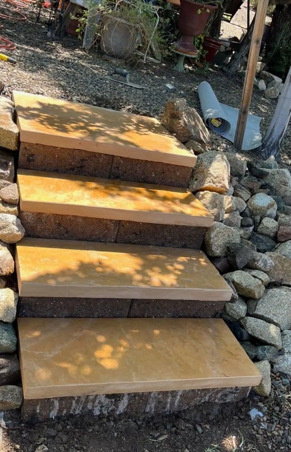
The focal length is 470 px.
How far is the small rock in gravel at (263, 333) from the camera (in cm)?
354.5
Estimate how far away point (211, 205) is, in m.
4.06
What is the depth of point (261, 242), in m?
4.29
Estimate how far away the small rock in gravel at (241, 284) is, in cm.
372.9
